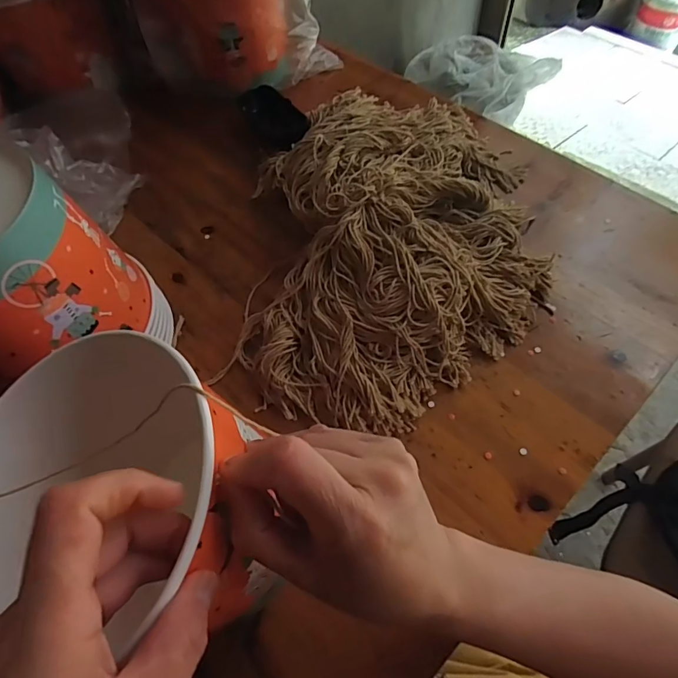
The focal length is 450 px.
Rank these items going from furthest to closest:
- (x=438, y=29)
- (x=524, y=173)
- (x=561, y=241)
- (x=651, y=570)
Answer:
(x=438, y=29), (x=651, y=570), (x=524, y=173), (x=561, y=241)

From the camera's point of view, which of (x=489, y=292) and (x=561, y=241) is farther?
(x=561, y=241)

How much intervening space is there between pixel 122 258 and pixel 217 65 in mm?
328

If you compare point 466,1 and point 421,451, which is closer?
point 421,451

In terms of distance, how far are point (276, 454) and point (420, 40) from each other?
1.34 m

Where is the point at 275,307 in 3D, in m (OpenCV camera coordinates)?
(-0.056, -0.028, 0.392)

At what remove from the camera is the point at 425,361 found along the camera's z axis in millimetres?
362

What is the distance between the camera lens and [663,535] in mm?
539

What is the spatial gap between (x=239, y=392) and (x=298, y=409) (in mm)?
57

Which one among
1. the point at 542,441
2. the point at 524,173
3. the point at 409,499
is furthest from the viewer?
the point at 524,173

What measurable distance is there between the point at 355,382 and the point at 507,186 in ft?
0.94

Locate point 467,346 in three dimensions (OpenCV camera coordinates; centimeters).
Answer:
(11.2, 0.6, 38.8)

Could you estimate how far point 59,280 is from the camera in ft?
0.95

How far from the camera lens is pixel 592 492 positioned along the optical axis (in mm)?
968

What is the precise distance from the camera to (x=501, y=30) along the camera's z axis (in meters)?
1.30

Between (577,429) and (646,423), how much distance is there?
86.1cm

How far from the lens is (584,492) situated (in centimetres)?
97.5

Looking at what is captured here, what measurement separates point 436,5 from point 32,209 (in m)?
1.26

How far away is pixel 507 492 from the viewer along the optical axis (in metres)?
0.33

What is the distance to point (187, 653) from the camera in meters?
0.16

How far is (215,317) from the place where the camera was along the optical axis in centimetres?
42.4

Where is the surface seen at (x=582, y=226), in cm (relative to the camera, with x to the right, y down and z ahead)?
(24.3, -11.2, 44.5)

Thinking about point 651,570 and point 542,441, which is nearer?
point 542,441
